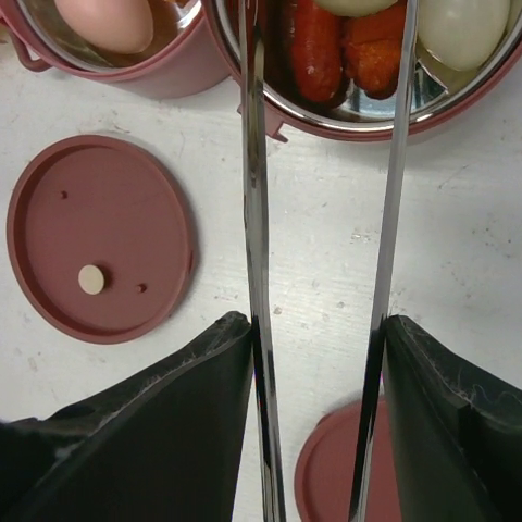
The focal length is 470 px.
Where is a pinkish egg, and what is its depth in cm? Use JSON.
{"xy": [108, 23], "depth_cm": 26.8}
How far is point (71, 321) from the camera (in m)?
0.347
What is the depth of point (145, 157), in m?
0.310
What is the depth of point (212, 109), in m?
0.305
